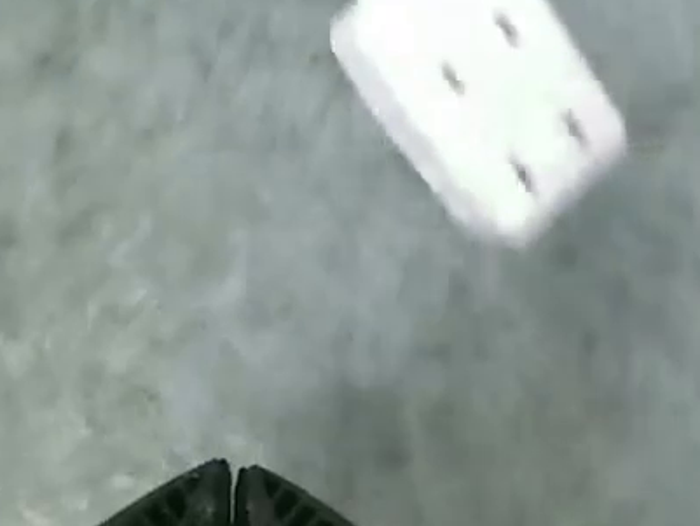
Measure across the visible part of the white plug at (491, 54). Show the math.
Real size ~ 3.9 cm
Endpoints: (387, 130), (552, 11)
Size in the image = sqrt((552 - 387)**2 + (130 - 11)**2) = 203 px
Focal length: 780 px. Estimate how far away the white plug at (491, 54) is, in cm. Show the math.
Distance from the camera = focal length * real size / size in the image = 780 * 3.9 / 203 = 15.0 cm
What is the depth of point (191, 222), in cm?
14.7
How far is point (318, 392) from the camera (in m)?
0.161
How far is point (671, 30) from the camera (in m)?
0.159
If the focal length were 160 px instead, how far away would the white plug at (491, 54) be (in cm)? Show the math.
Distance from the camera = focal length * real size / size in the image = 160 * 3.9 / 203 = 3.1 cm
